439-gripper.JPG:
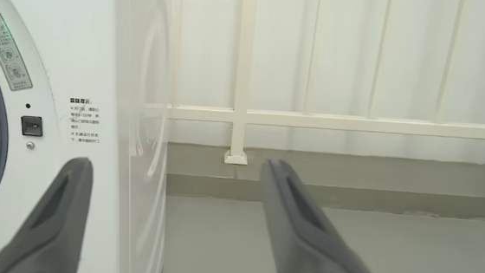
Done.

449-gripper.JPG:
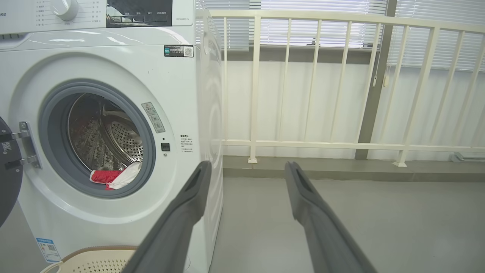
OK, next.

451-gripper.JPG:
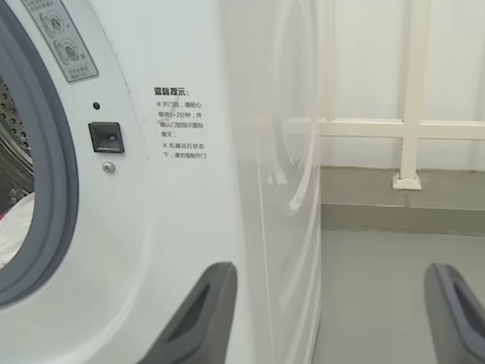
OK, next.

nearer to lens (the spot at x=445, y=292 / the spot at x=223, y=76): The spot at x=445, y=292.
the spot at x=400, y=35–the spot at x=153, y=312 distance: 1.1 m.
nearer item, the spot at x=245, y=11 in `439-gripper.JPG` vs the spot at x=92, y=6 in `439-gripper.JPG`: The spot at x=92, y=6 in `439-gripper.JPG`.
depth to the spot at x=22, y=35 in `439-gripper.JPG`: 0.4 m.
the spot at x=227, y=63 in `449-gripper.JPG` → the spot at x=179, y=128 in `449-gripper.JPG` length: 1.1 m.
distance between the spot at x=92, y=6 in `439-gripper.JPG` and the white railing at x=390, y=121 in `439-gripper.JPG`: 1.2 m.
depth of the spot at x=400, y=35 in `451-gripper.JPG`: 1.2 m.
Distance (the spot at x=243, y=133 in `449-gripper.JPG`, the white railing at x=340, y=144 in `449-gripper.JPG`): 0.8 m.
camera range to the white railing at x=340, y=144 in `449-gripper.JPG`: 1.5 m.
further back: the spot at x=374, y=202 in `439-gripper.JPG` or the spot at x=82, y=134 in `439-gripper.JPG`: The spot at x=374, y=202 in `439-gripper.JPG`.
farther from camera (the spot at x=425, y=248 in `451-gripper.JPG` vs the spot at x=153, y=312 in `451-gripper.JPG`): The spot at x=425, y=248 in `451-gripper.JPG`.
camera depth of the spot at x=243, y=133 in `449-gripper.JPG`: 1.6 m.
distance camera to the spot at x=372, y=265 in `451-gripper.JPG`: 1.0 m.
